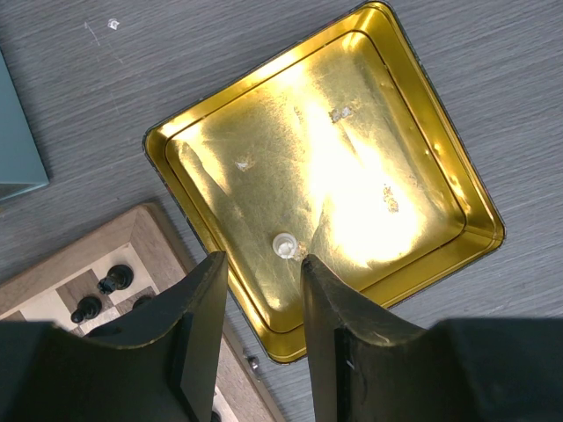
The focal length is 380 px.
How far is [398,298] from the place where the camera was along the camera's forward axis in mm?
249

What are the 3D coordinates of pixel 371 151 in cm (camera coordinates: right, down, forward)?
(6.5, -4.3, 28.0)

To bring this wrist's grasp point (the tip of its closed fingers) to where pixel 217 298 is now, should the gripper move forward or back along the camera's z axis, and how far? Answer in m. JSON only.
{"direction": "back", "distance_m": 0.032}

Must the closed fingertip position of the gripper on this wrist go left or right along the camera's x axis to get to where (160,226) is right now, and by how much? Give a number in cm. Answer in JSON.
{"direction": "left", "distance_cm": 7.5}

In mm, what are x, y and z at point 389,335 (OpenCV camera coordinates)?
(20, 23, 71)

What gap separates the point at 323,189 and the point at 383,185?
0.044 meters

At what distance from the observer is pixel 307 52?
0.262 metres

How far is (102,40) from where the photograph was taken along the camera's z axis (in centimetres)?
27.0

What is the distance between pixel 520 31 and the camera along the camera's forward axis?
28.0 centimetres

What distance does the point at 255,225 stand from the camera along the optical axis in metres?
0.282

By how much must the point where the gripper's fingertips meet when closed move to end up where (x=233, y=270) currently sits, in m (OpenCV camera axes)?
(-0.027, 0.024, 0.129)

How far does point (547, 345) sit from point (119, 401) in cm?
5.0

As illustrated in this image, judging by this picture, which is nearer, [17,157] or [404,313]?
[17,157]

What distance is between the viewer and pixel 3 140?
0.767 feet

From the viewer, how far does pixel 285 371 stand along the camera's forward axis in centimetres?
29.3

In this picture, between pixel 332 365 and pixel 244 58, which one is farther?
pixel 244 58

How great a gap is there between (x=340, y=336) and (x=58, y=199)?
0.905 ft

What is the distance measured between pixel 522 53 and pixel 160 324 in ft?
1.044

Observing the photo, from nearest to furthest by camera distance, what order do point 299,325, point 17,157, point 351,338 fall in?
point 351,338, point 17,157, point 299,325

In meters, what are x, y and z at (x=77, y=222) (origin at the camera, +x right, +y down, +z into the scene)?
(-0.153, 0.009, 0.280)

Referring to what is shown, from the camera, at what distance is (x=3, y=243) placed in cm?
27.9

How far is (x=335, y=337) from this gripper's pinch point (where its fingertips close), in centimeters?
8.1

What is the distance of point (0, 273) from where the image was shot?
280mm

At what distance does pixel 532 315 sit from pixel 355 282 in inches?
5.59

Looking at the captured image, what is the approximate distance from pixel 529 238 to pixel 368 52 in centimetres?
18.5

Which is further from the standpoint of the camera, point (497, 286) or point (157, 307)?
point (497, 286)

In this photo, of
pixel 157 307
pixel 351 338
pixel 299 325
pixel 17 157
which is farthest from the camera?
pixel 299 325
